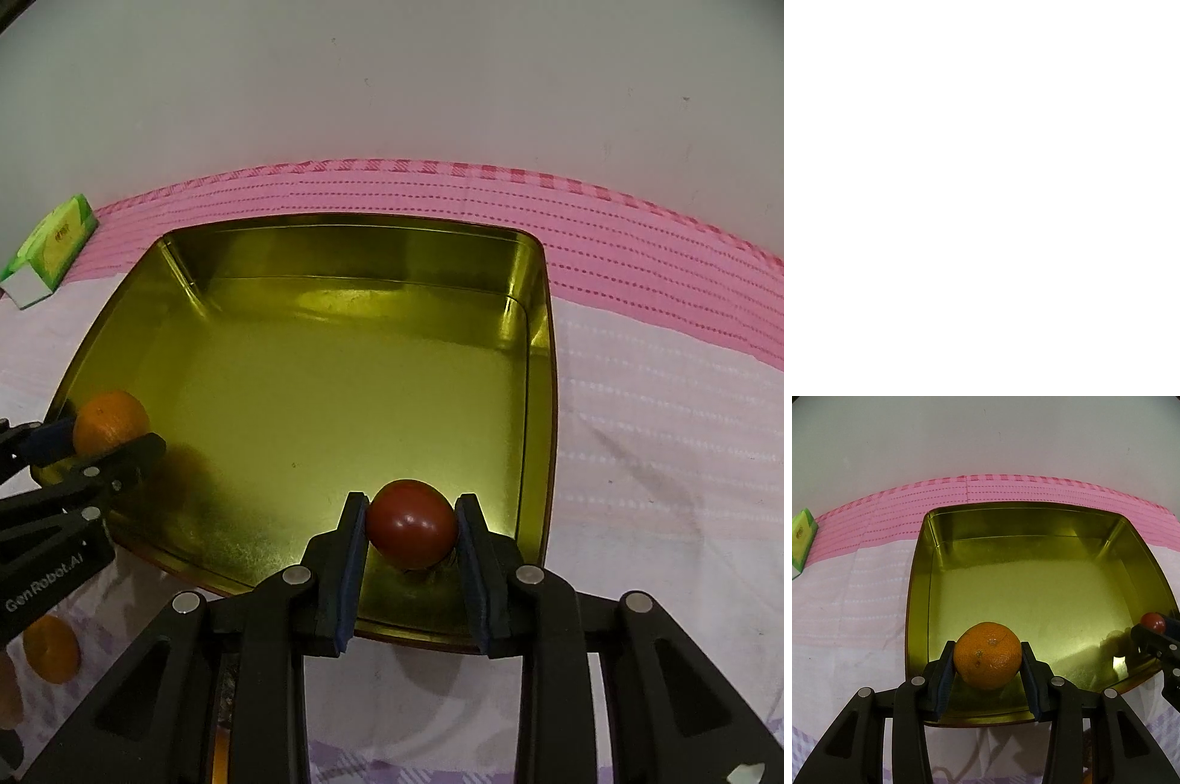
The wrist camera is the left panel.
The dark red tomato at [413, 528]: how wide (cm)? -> Probably around 2.9 cm.
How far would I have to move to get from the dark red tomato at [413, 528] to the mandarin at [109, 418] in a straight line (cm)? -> 13.9 cm
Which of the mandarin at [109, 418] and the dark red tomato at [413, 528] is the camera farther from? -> The farther one is the mandarin.
